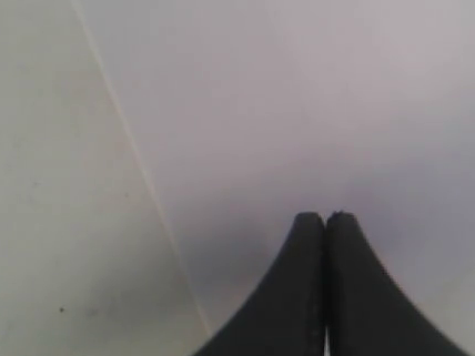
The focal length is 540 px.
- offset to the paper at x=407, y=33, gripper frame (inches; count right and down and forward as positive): (+0.9, -1.5, +1.9)
